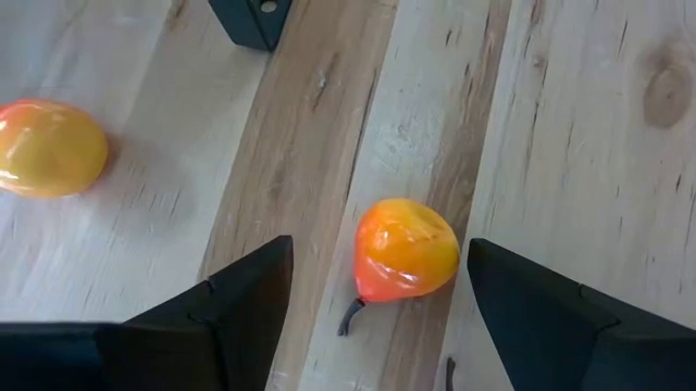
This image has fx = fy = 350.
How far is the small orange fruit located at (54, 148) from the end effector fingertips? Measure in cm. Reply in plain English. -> The distance from the fingertips to the small orange fruit located at (54, 148) is 10.9 cm.
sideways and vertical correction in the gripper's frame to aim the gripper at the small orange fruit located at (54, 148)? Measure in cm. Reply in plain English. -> To center the small orange fruit located at (54, 148) on the tool axis, the gripper moves 10.3 cm left and 3.3 cm up.
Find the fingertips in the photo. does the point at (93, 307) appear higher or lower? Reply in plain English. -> In the photo, the point at (93, 307) appears lower than the fingertips.
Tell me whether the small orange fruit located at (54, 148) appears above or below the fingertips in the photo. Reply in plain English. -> In the photo, the small orange fruit located at (54, 148) is above the fingertips.
